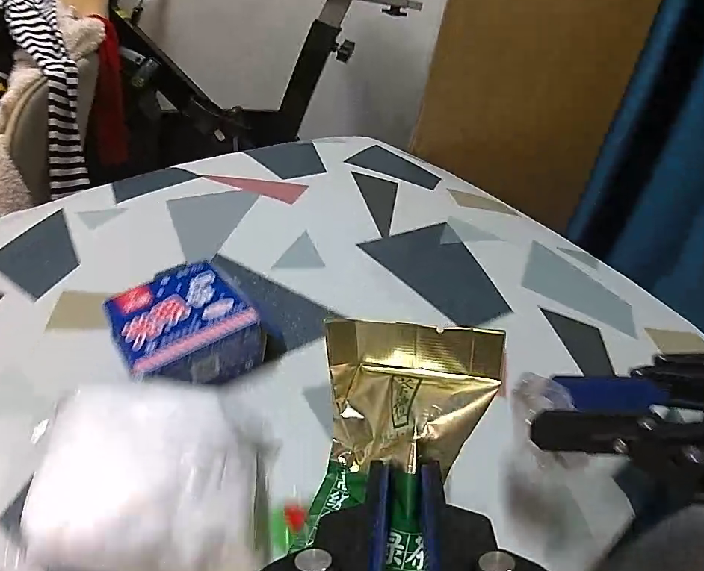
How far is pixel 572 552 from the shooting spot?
8.25 inches

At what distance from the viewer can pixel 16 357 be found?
27.4 centimetres

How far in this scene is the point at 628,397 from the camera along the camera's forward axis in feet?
0.594

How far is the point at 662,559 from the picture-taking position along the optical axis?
204 millimetres

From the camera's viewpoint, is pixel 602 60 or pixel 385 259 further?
pixel 602 60

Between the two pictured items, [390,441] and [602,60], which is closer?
[390,441]

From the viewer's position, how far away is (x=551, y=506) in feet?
0.764

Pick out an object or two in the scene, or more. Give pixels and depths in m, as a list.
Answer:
- wrappers (415, 395): 0.130 m

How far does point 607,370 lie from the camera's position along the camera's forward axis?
0.334 metres

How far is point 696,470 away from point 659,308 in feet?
1.275

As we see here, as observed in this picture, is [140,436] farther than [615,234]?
No

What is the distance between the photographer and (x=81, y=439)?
17.0cm

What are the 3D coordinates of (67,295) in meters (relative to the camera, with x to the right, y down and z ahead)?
(-0.240, -0.001, 0.334)

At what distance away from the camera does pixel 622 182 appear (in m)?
0.615

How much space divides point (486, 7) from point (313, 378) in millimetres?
577

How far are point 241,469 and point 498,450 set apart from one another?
0.161m

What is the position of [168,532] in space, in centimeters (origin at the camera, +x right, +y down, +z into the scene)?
(-7.7, 9.6, 15.6)

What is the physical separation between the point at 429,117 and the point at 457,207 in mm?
229
